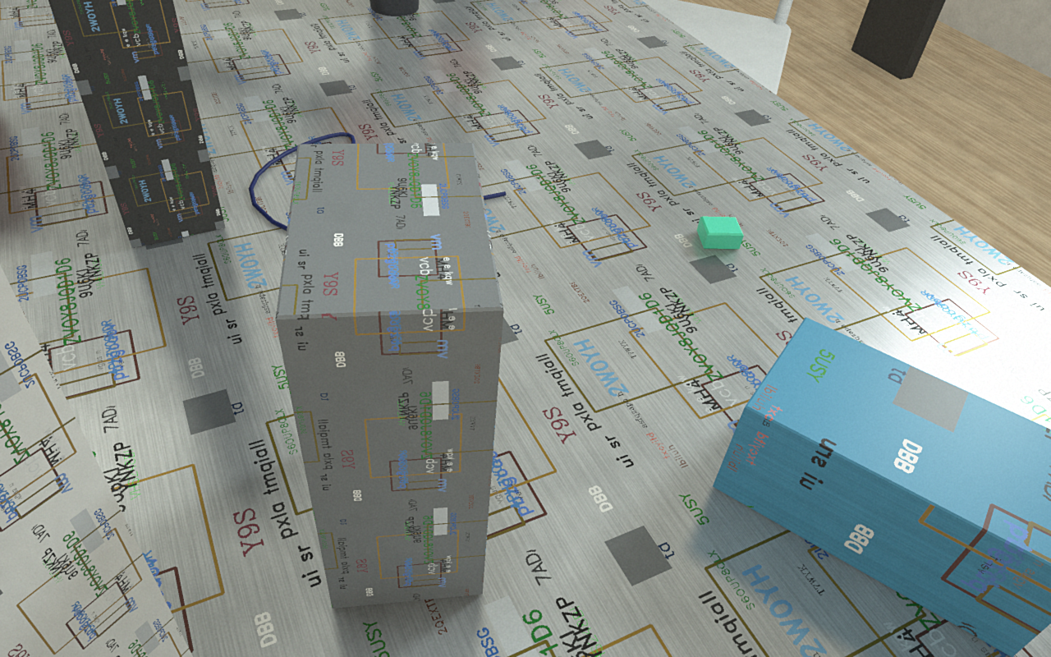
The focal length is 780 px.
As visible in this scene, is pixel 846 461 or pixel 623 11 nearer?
pixel 846 461

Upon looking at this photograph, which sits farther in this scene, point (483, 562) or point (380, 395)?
point (483, 562)

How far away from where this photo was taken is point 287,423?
0.39 metres

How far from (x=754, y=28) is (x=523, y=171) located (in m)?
1.42

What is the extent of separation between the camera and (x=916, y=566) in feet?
1.08

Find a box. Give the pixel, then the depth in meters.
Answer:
(393, 365), 0.228 meters

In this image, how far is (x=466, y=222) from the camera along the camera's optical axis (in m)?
0.25

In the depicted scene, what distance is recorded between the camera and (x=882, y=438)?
0.33m

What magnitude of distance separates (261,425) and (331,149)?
0.17m

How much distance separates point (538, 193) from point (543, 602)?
30.7cm

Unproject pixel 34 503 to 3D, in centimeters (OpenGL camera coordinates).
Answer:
(-11.3, -4.0, -18.0)

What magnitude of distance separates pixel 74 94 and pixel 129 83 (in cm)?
24.1

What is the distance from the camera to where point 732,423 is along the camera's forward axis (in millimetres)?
410

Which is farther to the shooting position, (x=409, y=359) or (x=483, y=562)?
(x=483, y=562)

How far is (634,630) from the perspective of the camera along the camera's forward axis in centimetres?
32.4

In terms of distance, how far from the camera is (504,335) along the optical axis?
1.461ft

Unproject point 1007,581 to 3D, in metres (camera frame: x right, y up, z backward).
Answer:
(0.189, -0.099, -0.307)

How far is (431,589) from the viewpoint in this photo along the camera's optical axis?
32.1cm
